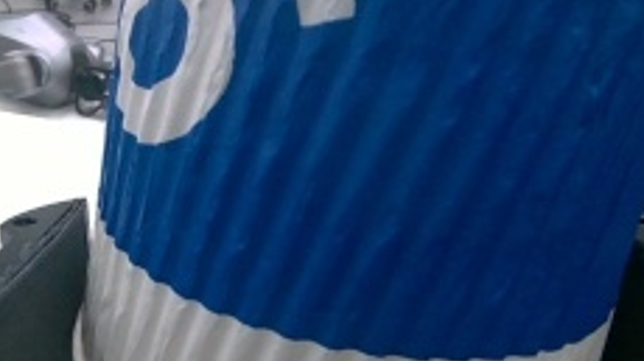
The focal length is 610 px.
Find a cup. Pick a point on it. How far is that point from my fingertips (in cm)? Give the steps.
Where the fingertips would meet: pixel (323, 266), depth ≈ 11.4 cm
Cup: pixel (379, 172), depth ≈ 5.3 cm
Forward = object depth - fingertip depth = 5.3 - 11.4 = -6.1 cm
Right of the fingertips ≈ 0.0 cm
Down from the fingertips ≈ -1.2 cm
Straight-line distance = √(forward² + right² + down²) = √((-6.1)² + 0.0² + (-1.2)²) = 6.2 cm
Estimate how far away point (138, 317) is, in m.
0.07
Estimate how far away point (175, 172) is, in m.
0.06
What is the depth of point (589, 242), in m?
0.06
